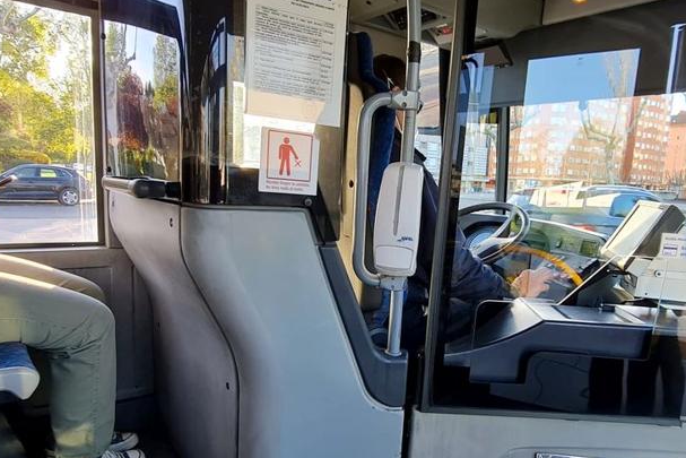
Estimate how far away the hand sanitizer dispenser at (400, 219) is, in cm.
131.4
